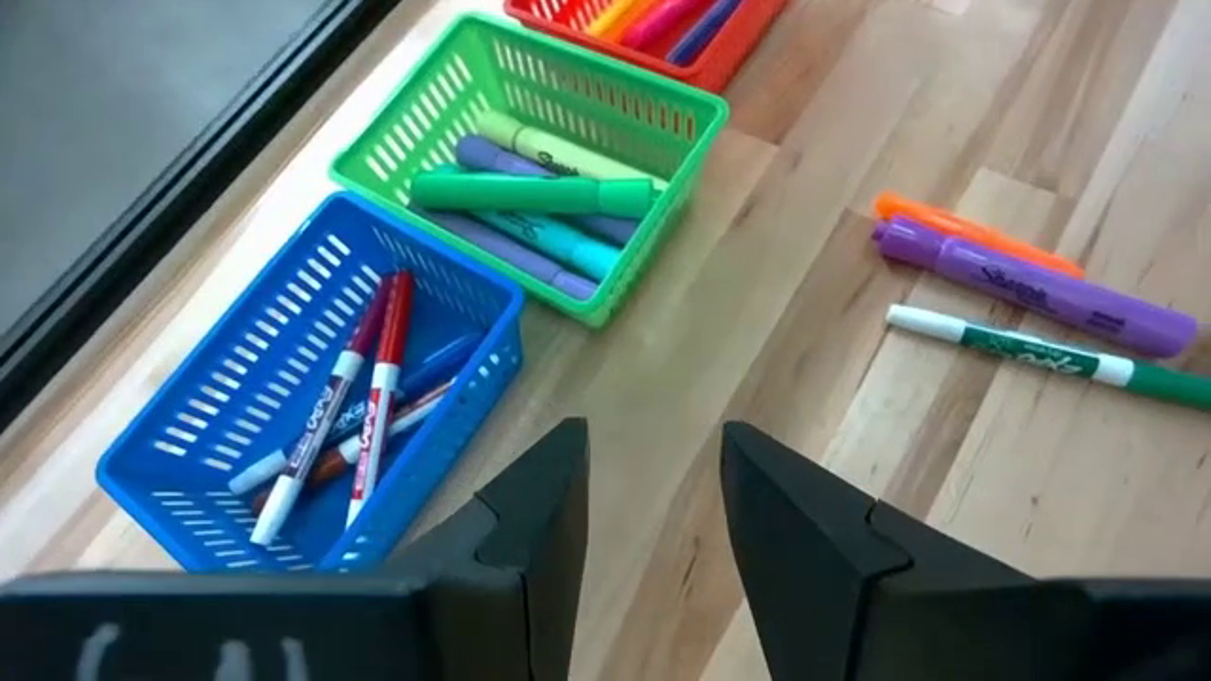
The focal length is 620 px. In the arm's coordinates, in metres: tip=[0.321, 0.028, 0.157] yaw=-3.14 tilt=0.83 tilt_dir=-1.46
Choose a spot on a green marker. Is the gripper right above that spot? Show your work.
Green marker: pixel (1051, 354)
Where the gripper would land: (682, 569)
Gap right in the picture ~ 0.152 m
Gap up in the picture ~ 0.076 m
Picture right, in the arm's axes = (cos(yaw), sin(yaw)) = (cos(-3.14), sin(-3.14)) = (-1.000, -0.002)
Picture up, in the arm's axes = (-sin(yaw), cos(yaw)) = (0.002, -1.000)
Move = gap right * picture right + gap up * picture up = 0.152 * (-1.000, -0.002) + 0.076 * (0.002, -1.000) = (-0.152, -0.076) m
Goal = tip + move = (0.321, 0.028) + (-0.152, -0.076) = (0.169, -0.048) m
Distance to move = sqrt((-0.152)**2 + (-0.076)**2) = 0.170 m
Lined up (within 0.02 m)? 0.170 >= 0.02, so no
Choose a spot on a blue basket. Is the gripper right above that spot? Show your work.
Blue basket: pixel (284, 409)
Where the gripper would land: (682, 569)
Gap right in the picture ~ -0.184 m
Gap up in the picture ~ 0.073 m
Picture right, in the arm's axes = (cos(yaw), sin(yaw)) = (cos(-3.14), sin(-3.14)) = (-1.000, -0.002)
Picture up, in the arm's axes = (-sin(yaw), cos(yaw)) = (0.002, -1.000)
Move = gap right * picture right + gap up * picture up = -0.184 * (-1.000, -0.002) + 0.073 * (0.002, -1.000) = (0.184, -0.073) m
Goal = tip + move = (0.321, 0.028) + (0.184, -0.073) = (0.505, -0.045) m
Distance to move = sqrt(0.184**2 + (-0.073)**2) = 0.198 m
Lined up (within 0.02 m)? 0.198 >= 0.02, so no
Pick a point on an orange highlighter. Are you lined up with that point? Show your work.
Orange highlighter: pixel (975, 231)
Where the gripper would land: (682, 569)
Gap right in the picture ~ 0.137 m
Gap up in the picture ~ 0.135 m
Picture right, in the arm's axes = (cos(yaw), sin(yaw)) = (cos(-3.14), sin(-3.14)) = (-1.000, -0.002)
Picture up, in the arm's axes = (-sin(yaw), cos(yaw)) = (0.002, -1.000)
Move = gap right * picture right + gap up * picture up = 0.137 * (-1.000, -0.002) + 0.135 * (0.002, -1.000) = (-0.137, -0.135) m
Goal = tip + move = (0.321, 0.028) + (-0.137, -0.135) = (0.184, -0.107) m
Distance to move = sqrt((-0.137)**2 + (-0.135)**2) = 0.192 m
Lined up (within 0.02 m)? 0.192 >= 0.02, so no
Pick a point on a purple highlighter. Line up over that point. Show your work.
Purple highlighter: pixel (1032, 286)
Where the gripper would land: (682, 569)
Gap right in the picture ~ 0.150 m
Gap up in the picture ~ 0.105 m
Picture right, in the arm's axes = (cos(yaw), sin(yaw)) = (cos(-3.14), sin(-3.14)) = (-1.000, -0.002)
Picture up, in the arm's axes = (-sin(yaw), cos(yaw)) = (0.002, -1.000)
Move = gap right * picture right + gap up * picture up = 0.150 * (-1.000, -0.002) + 0.105 * (0.002, -1.000) = (-0.150, -0.105) m
Goal = tip + move = (0.321, 0.028) + (-0.150, -0.105) = (0.171, -0.077) m
Distance to move = sqrt((-0.150)**2 + (-0.105)**2) = 0.183 m
Already lined up (within 0.02 m)? 0.183 >= 0.02, so no
